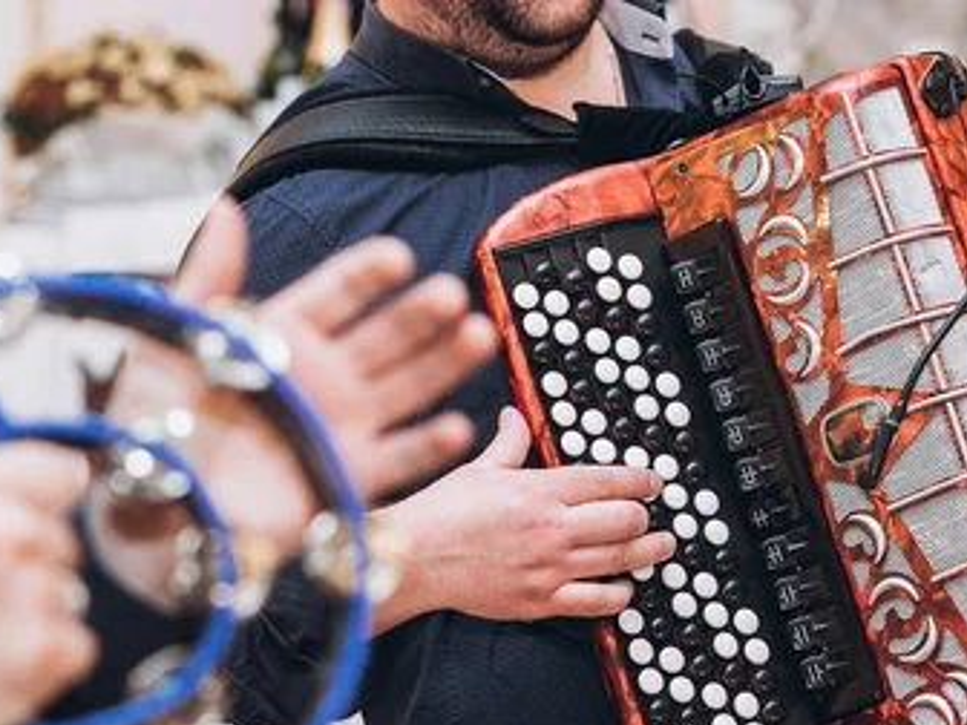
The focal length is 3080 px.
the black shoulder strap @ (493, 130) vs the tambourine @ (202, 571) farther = black shoulder strap
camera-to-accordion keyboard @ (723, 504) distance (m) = 1.90
